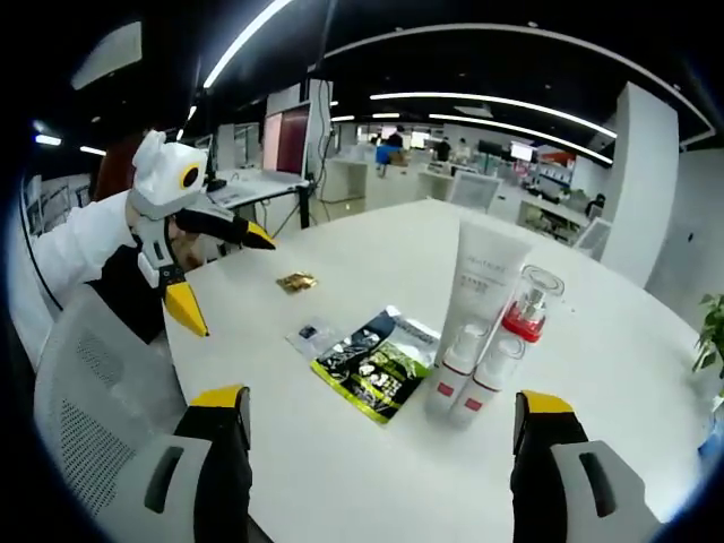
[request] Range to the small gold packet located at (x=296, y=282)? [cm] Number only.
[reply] 42.8
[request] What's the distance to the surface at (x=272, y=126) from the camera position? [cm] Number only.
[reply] 66.0
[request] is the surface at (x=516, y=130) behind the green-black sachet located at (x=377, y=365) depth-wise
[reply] yep
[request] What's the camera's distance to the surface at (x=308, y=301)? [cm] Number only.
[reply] 38.2
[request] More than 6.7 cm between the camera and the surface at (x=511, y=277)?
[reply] yep
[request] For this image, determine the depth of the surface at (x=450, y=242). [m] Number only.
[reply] 0.643
